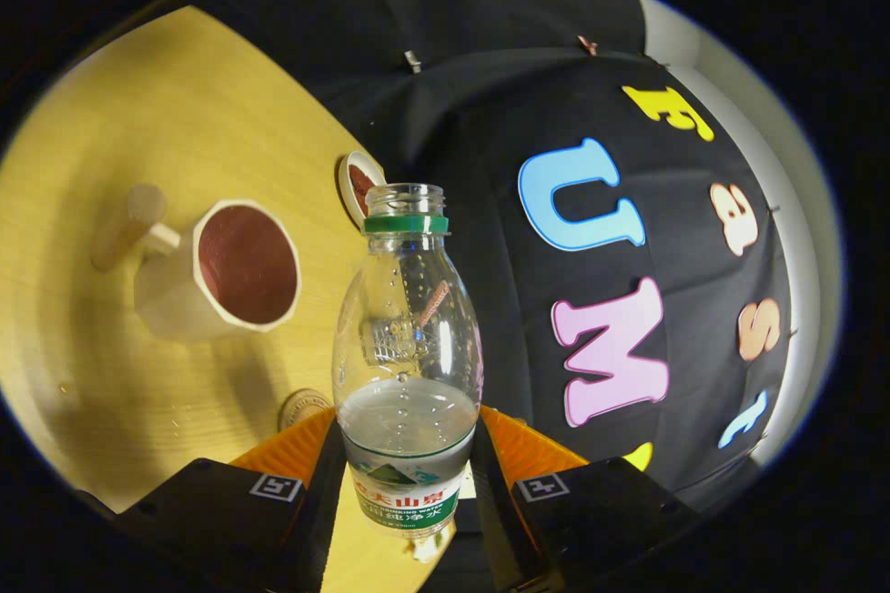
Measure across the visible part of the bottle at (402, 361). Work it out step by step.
Real size ~ 5.5 cm
Endpoints: (333, 361), (481, 361)
Apparent size = 481 - 333 = 148 px
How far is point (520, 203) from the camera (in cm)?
65.5
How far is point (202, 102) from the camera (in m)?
0.23
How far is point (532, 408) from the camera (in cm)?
57.2
